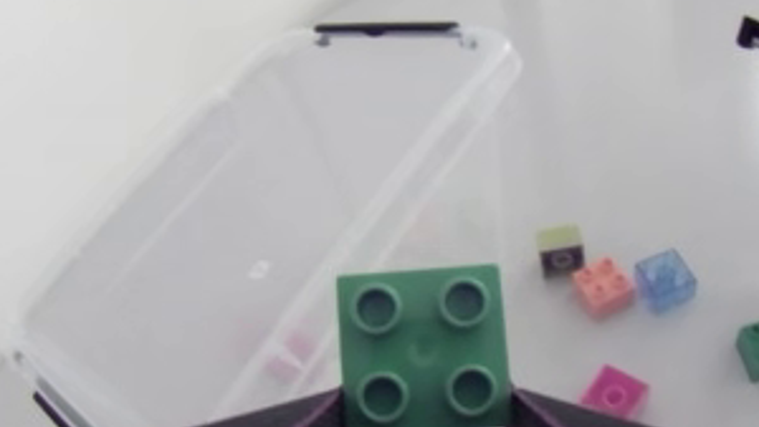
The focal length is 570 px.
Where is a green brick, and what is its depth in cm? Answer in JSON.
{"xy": [418, 352], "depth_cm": 10.5}
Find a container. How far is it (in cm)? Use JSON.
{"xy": [188, 241], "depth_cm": 34.5}
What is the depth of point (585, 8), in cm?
66.1
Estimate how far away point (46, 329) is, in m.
0.266
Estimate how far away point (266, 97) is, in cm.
37.8
